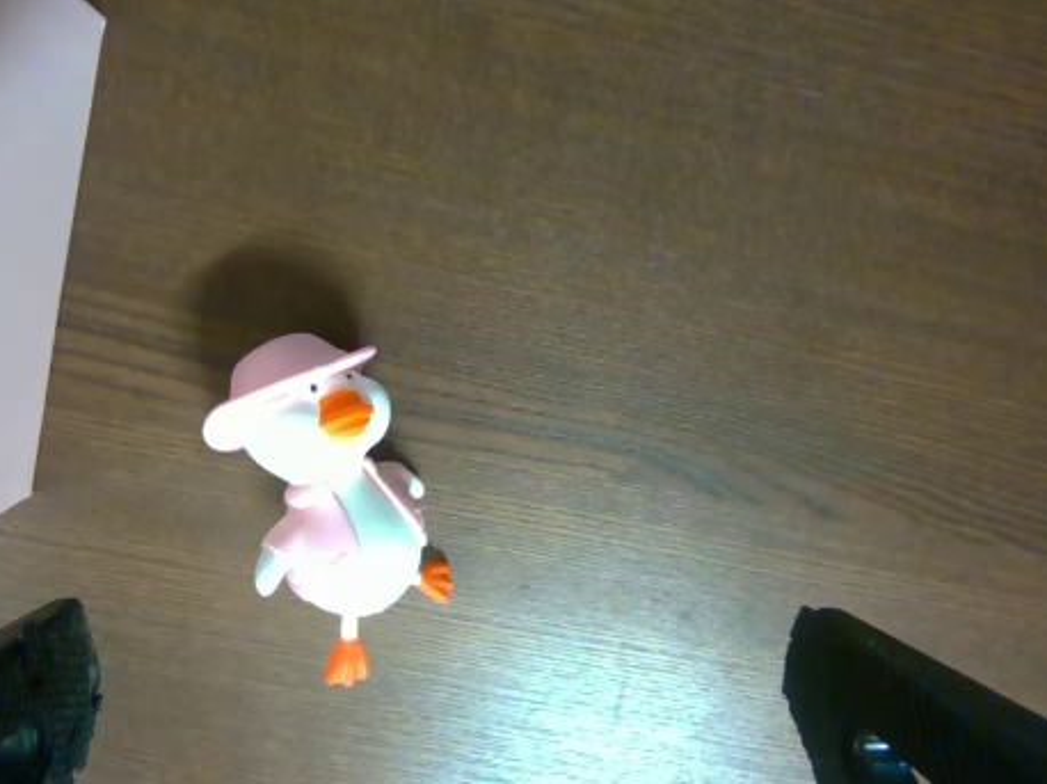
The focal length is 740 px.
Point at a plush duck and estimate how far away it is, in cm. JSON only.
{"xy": [302, 414], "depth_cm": 24.6}
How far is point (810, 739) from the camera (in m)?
0.091
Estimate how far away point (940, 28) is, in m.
0.299
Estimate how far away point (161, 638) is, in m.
0.305
